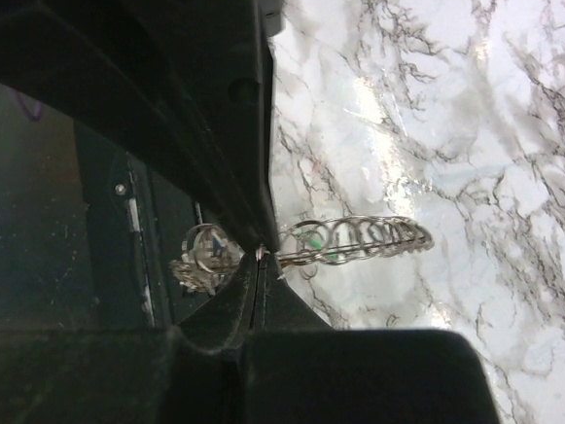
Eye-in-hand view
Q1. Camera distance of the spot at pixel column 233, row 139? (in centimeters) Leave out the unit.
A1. 10.4

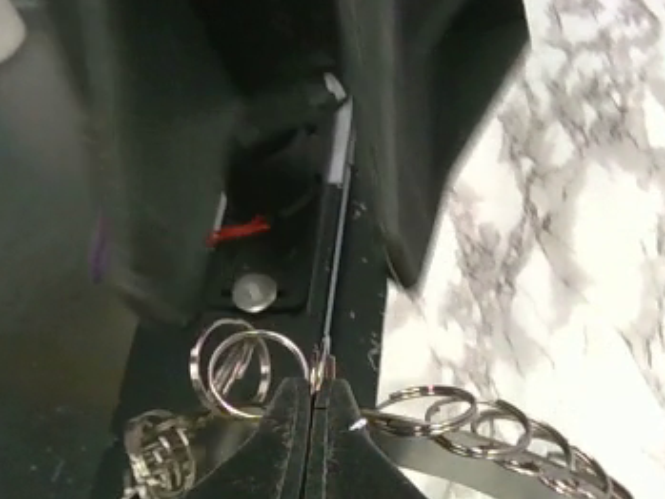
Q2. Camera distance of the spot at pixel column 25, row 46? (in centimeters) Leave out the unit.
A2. 71.2

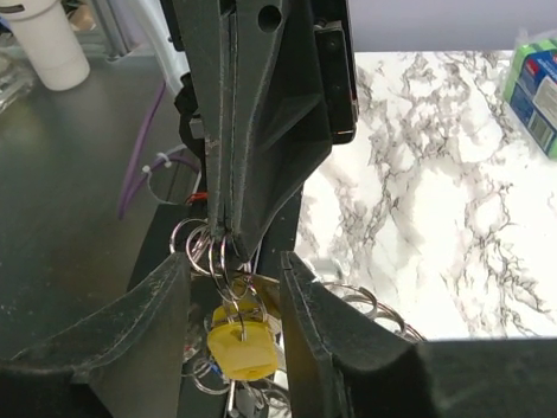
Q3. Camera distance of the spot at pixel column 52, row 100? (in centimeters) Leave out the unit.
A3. 68.4

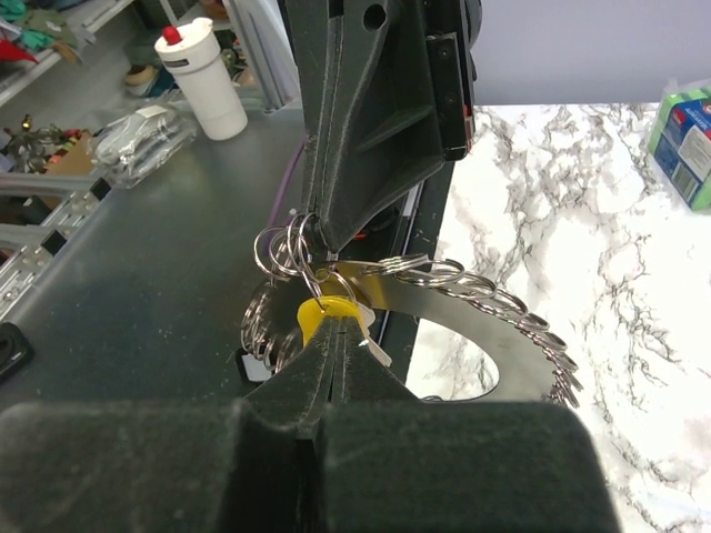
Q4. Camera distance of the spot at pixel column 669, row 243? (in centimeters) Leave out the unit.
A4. 44.6

